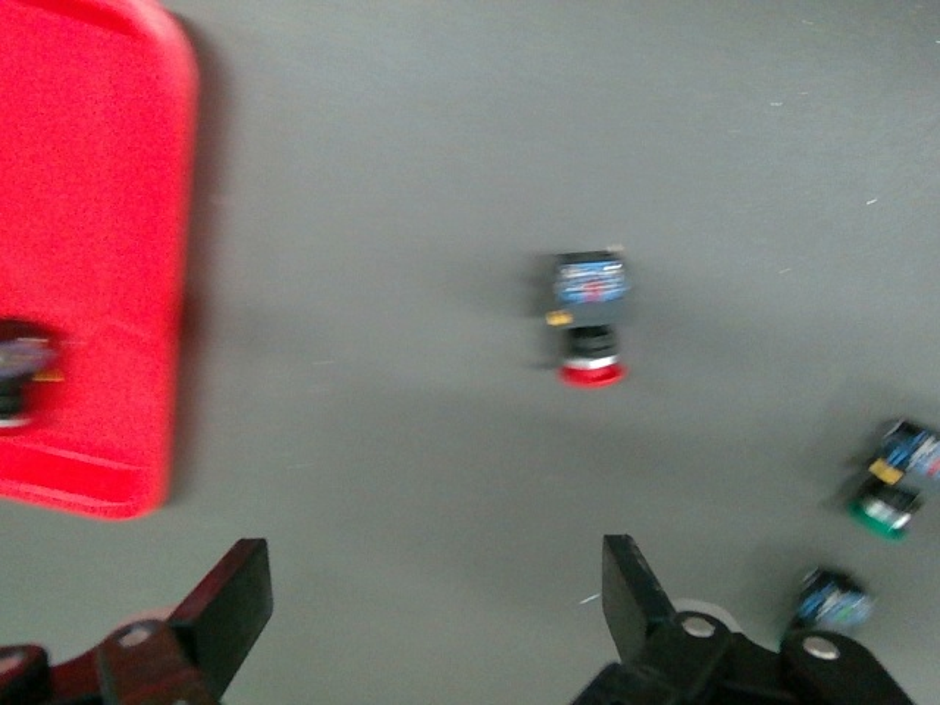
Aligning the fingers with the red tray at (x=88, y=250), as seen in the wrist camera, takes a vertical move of 4 inches up.
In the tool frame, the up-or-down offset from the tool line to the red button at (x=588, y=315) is 3 inches up.
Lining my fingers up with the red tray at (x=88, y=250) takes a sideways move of 9 inches to the left.
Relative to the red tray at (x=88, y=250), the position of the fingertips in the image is lower.
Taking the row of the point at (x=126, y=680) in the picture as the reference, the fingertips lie above it.
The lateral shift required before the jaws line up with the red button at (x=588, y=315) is 3 inches to the right.
